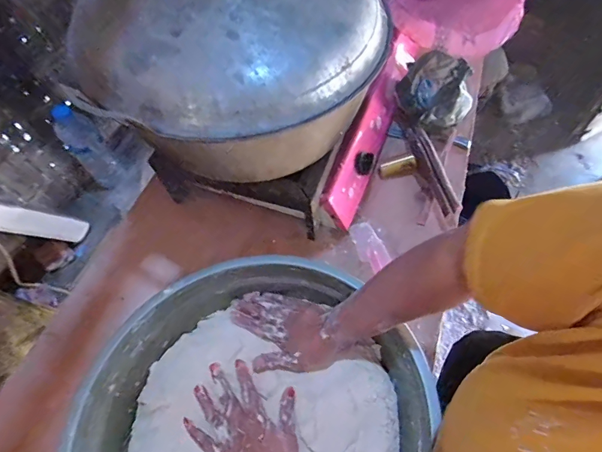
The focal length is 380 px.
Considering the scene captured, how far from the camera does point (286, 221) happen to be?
775 mm

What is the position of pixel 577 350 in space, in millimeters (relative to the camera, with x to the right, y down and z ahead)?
(160, 72, 206)

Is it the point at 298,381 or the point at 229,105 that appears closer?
the point at 229,105

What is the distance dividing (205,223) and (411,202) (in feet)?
1.399

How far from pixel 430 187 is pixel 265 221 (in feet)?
1.130

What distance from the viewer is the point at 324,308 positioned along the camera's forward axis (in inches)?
22.05

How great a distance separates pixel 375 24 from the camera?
540mm

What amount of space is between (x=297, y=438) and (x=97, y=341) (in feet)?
1.294

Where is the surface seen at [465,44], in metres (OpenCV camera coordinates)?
(0.393, -0.434, 0.879)

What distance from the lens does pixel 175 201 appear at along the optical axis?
809mm

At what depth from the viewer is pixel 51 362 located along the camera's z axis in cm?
64.7

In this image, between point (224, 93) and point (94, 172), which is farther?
point (94, 172)

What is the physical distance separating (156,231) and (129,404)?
0.352m

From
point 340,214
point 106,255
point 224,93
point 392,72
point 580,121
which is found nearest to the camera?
point 224,93

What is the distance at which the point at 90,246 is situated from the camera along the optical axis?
34.37 inches

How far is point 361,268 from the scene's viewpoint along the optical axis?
721mm

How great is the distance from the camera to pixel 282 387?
0.505m

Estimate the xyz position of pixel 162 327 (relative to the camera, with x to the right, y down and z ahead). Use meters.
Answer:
(-0.191, 0.142, 0.556)

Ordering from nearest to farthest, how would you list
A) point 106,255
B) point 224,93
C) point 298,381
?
point 224,93
point 298,381
point 106,255

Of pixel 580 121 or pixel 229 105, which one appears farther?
pixel 580 121

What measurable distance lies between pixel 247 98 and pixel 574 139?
7.265 ft

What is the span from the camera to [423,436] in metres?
0.440

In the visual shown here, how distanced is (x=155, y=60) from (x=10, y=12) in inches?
16.93
